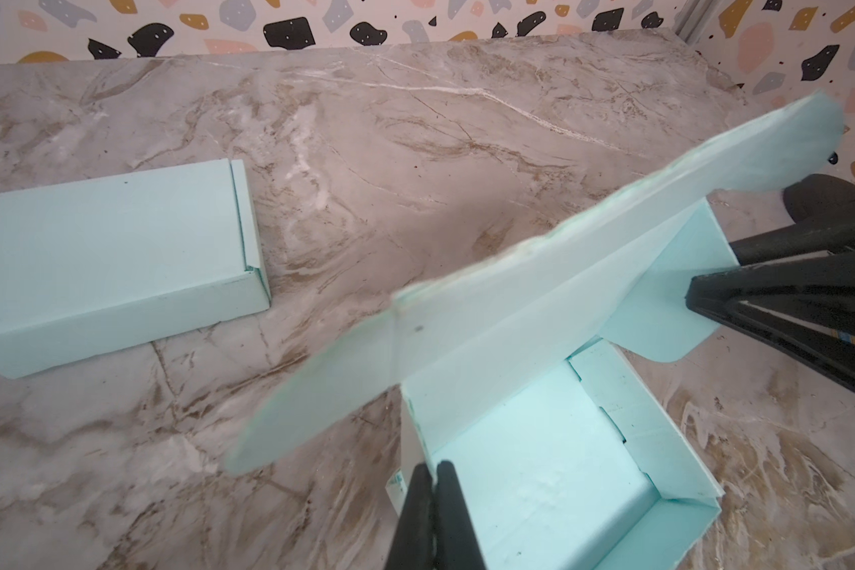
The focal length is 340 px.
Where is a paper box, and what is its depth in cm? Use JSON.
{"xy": [592, 491], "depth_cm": 21.7}
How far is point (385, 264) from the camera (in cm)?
28.1
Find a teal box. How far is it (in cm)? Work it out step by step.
Pixel: (95, 266)
Endpoints: (84, 181), (118, 349)
Apparent span = √((118 − 84)² + (349 − 181)²) = 171 px
Real span ≈ 11.0 cm
Depth = focal length × real span ÷ apparent span = 340 × 11.0 ÷ 171 = 21.9 cm
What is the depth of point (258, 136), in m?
0.335
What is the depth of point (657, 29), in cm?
57.4
